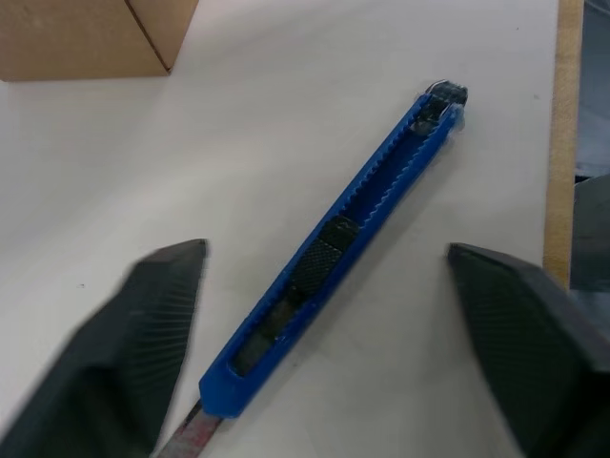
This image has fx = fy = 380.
Prompt: what's the real distance the point at column 254, row 287 to the point at column 343, row 244
Response: 29 mm

Prompt: what's the real distance the point at column 417, row 181 to the point at column 275, row 32
Response: 90 mm

Prompt: what's the real distance the point at column 278, row 179 to the point at column 320, row 161
Response: 15 mm

Prompt: how far away is the point at column 384, row 211 from the camera in this shot
Response: 108 mm

Prompt: Okay, how far behind the point at column 254, row 287 does the point at column 275, row 32 sit?
Response: 45 mm

Prompt: What's the range from the camera to the point at column 320, row 161?
Response: 122 mm

